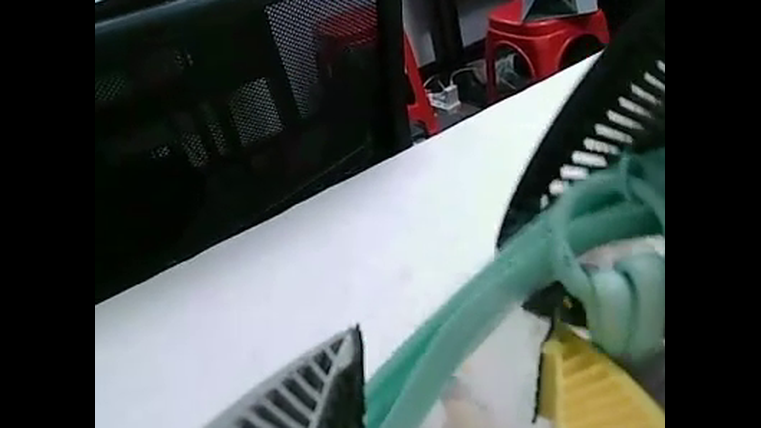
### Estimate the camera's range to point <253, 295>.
Roughly 43.6 centimeters.

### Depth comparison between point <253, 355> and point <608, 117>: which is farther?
I think point <253, 355>.

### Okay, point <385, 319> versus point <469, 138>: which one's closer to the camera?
Point <385, 319> sits closer.

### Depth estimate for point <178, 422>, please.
I'd estimate 36.3 centimeters.

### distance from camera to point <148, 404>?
Somewhere near 37.8 centimeters.

